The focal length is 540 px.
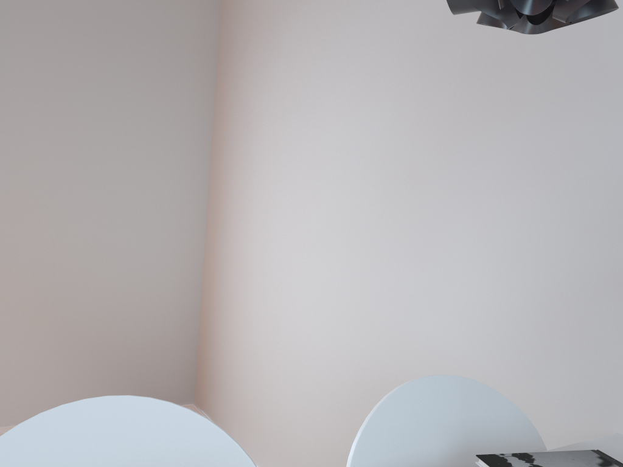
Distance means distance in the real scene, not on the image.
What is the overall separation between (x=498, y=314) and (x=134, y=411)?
88 centimetres

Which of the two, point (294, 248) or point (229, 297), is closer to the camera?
point (294, 248)

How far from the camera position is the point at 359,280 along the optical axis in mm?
1727

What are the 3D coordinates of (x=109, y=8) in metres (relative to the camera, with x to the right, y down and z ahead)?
(-0.90, -1.06, 2.62)

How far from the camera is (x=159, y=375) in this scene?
2.85 meters

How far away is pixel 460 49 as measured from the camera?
141cm

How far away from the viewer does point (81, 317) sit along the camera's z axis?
104 inches

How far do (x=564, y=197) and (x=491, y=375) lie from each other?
0.45m

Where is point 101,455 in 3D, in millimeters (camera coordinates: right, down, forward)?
(-252, 297, 704)

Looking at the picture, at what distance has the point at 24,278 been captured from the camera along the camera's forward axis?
8.21ft

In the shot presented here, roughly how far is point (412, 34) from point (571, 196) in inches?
27.8

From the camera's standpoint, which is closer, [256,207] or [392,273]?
[392,273]

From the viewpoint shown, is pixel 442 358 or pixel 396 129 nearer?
pixel 442 358

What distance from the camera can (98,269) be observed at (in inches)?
105

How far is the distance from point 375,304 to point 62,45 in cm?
193

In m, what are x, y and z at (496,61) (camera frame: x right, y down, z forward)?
(0.49, -0.40, 1.31)

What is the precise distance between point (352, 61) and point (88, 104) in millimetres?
1420

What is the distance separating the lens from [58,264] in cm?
257

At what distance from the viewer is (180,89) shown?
2819 millimetres

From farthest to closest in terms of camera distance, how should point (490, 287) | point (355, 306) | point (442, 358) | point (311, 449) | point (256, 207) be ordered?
point (256, 207) > point (311, 449) > point (355, 306) > point (442, 358) > point (490, 287)

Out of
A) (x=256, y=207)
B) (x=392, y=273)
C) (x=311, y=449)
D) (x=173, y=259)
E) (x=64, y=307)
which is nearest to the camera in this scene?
(x=392, y=273)

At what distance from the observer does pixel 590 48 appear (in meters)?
1.10

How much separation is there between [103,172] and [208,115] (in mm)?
636
